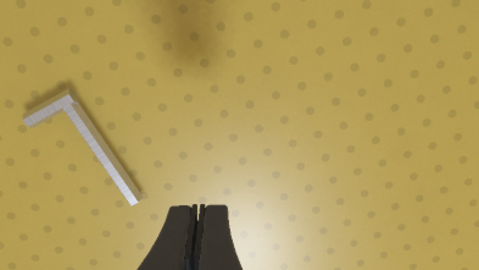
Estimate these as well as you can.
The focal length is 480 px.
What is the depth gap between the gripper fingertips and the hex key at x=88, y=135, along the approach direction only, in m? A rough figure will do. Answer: About 0.04 m.
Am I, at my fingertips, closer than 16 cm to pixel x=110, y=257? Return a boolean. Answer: True
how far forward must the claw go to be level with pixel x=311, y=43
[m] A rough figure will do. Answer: About 0.05 m.
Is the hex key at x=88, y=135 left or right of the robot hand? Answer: Left.
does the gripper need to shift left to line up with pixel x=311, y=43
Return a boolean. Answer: False
